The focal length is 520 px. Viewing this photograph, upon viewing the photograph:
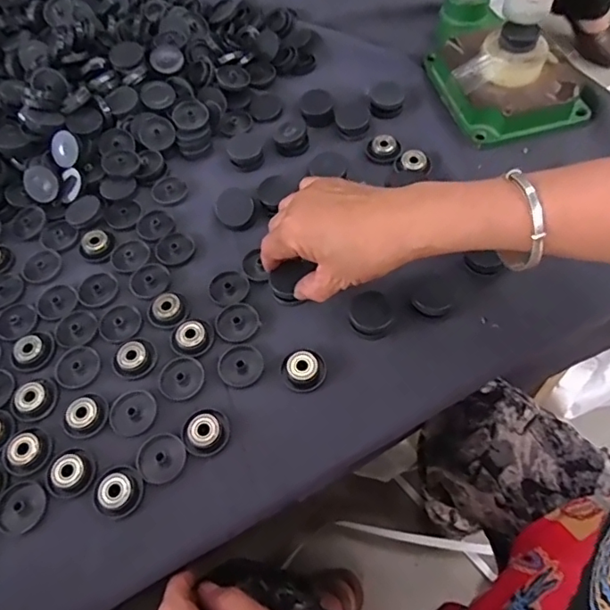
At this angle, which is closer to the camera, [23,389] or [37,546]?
[37,546]

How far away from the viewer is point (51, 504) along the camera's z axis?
357 mm

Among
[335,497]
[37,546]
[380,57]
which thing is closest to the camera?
[37,546]

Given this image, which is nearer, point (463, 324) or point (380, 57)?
point (463, 324)

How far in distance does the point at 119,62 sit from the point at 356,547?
697mm

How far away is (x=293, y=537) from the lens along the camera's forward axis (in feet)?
2.494

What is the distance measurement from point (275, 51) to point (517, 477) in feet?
1.557

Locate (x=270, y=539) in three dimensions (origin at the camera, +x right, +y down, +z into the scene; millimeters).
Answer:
(-49, 335, 749)

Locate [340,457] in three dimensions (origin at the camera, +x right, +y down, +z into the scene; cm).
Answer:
(2.5, 10.9, 37.6)

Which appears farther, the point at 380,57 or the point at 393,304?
the point at 380,57

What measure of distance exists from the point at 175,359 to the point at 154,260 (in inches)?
3.90

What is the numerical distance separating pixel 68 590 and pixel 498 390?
0.363 m

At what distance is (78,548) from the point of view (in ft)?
1.132

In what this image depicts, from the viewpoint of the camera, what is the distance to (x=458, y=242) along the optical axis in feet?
1.058

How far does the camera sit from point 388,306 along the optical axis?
0.395 m

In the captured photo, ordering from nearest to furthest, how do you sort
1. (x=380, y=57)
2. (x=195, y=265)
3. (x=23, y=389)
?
(x=23, y=389)
(x=195, y=265)
(x=380, y=57)

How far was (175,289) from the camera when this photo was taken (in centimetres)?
43.5

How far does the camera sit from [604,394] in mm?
819

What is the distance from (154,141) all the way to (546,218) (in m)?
0.366

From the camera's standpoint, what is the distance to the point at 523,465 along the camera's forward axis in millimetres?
421

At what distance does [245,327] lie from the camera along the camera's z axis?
411 mm

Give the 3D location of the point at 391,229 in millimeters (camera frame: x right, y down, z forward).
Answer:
(54, -47, 324)

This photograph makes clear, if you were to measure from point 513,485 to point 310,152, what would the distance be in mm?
345
